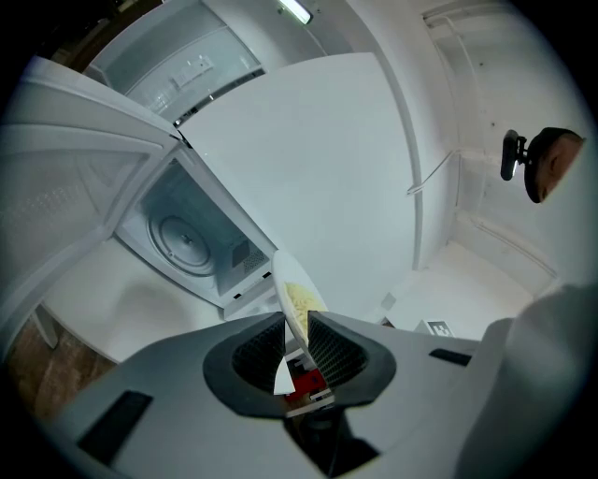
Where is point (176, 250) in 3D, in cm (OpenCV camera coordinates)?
(-30.0, 2.2, 28.4)

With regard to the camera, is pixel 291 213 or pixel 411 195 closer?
pixel 291 213

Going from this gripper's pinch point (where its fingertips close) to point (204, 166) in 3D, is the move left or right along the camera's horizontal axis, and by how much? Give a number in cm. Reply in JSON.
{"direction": "left", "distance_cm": 16.1}

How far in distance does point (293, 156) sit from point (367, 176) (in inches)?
18.46

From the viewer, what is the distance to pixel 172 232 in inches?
11.89

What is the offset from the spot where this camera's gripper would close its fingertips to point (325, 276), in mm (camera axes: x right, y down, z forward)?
(193, 204, 899)

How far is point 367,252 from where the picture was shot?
1.058m

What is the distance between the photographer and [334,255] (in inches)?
37.16

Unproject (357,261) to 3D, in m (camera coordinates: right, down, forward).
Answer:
(0.470, 0.159, 1.066)

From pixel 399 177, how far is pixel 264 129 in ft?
3.082

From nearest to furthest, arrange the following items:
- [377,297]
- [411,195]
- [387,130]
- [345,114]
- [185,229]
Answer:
1. [185,229]
2. [345,114]
3. [387,130]
4. [411,195]
5. [377,297]

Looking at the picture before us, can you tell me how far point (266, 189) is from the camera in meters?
0.615

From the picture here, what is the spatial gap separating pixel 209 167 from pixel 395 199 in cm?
115.9

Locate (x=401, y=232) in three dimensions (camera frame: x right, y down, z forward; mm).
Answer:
(941, -82, 1122)

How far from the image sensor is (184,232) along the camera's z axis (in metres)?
0.348

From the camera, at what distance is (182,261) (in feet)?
0.938

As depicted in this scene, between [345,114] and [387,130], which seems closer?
[345,114]

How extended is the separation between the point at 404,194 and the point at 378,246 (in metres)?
0.471

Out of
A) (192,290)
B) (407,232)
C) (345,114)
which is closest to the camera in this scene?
(192,290)

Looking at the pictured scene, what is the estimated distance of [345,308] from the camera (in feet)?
4.463

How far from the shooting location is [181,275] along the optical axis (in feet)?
0.874

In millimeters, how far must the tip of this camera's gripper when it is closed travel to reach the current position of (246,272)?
277

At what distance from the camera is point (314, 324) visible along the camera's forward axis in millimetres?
96

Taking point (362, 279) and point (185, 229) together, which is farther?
point (362, 279)

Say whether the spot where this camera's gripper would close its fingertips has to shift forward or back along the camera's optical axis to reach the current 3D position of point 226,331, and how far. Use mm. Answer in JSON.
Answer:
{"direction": "back", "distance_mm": 41}

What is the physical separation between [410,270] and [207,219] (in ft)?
7.355

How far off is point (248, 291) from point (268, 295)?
0.059 metres
